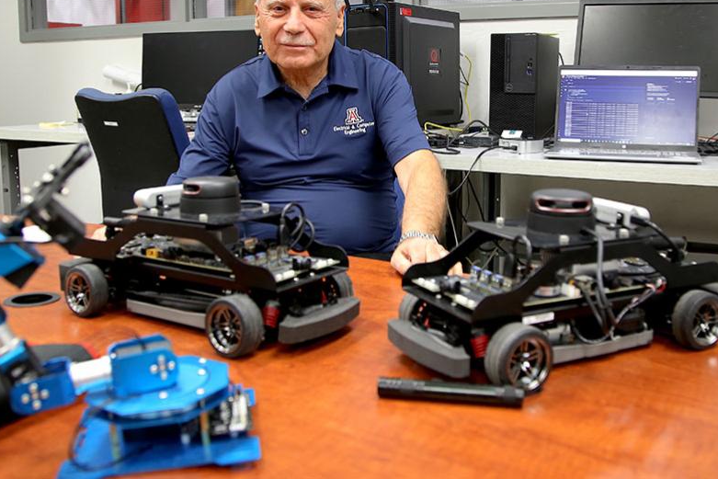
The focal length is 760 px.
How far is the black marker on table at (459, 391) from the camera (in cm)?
76.0
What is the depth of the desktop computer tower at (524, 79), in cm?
276.2
